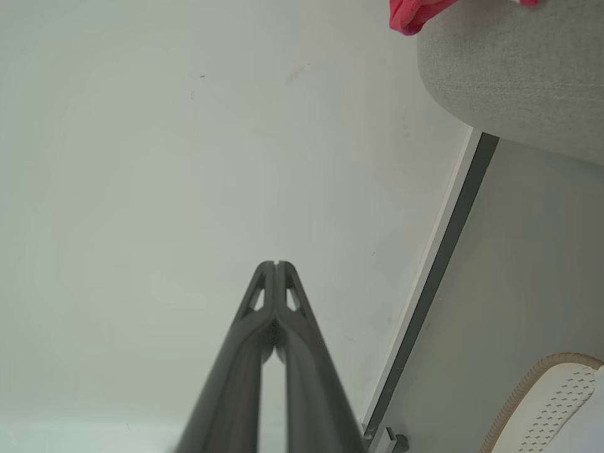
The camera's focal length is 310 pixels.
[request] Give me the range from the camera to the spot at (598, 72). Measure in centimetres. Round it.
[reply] 17 cm
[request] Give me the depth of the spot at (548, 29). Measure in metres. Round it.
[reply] 0.19 m
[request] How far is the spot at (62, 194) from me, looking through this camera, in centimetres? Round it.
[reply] 58 cm
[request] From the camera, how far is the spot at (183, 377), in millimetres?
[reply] 824 mm
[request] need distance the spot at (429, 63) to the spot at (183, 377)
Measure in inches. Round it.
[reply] 36 in
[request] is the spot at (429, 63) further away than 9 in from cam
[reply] yes
